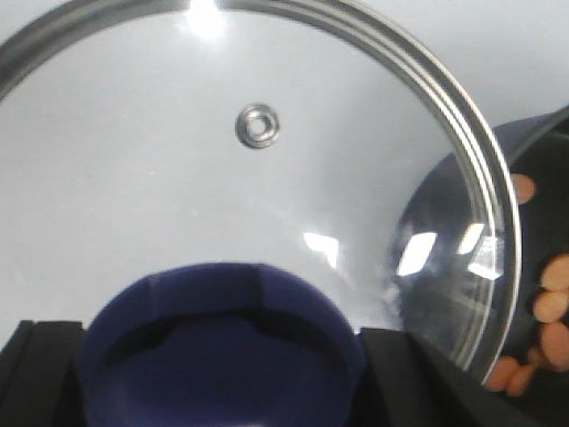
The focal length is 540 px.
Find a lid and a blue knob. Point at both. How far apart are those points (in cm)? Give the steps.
Lid: at (201, 131), depth ≈ 29.6 cm
Blue knob: at (221, 370), depth ≈ 9.9 cm
Offset in the image plane ≈ 8.4 cm
Depth offset = 29.6 - 9.9 = 19.7 cm
Total distance = √(offset in the image plane² + depth offset²) = √(8.4² + 19.7²) = 21.4 cm
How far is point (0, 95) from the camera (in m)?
0.144
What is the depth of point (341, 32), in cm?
14.4
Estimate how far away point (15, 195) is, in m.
0.292
